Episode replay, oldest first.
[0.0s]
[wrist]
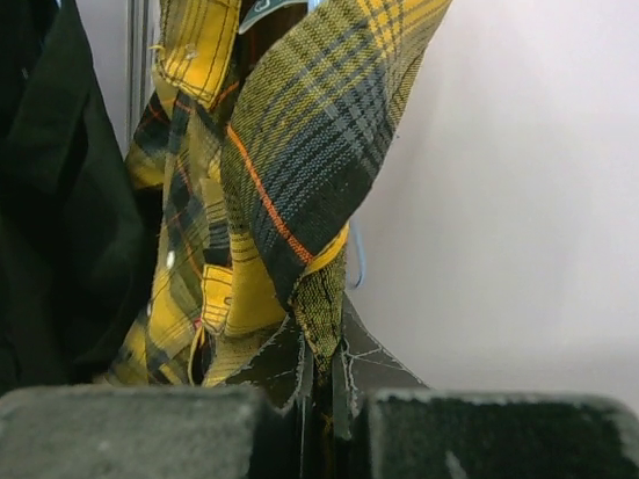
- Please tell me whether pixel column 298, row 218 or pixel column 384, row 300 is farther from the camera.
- Looks like pixel column 384, row 300.
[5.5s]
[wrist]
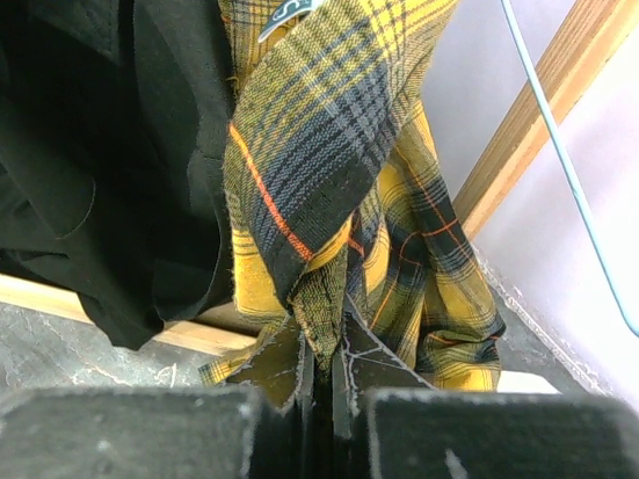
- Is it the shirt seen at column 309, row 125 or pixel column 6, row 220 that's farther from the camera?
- Pixel column 6, row 220 is deeper.
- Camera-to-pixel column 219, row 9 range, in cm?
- Depth: 16.2 cm.
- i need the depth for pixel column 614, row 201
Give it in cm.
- Close to 39.0 cm.
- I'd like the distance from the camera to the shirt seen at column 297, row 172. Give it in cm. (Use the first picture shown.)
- 9.3 cm from the camera.
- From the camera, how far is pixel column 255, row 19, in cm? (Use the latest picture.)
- About 15.5 cm from the camera.
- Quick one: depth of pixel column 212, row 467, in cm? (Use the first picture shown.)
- Its depth is about 3.0 cm.
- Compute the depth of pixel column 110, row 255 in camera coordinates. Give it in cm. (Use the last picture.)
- Somewhere near 28.3 cm.
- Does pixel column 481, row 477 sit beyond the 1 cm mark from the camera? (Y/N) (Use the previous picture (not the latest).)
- Y
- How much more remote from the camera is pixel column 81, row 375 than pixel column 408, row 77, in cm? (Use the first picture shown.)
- Something like 39.9 cm.
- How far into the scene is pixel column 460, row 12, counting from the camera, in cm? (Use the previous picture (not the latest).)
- Roughly 46.5 cm from the viewpoint.
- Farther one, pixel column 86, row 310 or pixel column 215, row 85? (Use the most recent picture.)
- Pixel column 86, row 310 lies farther out.
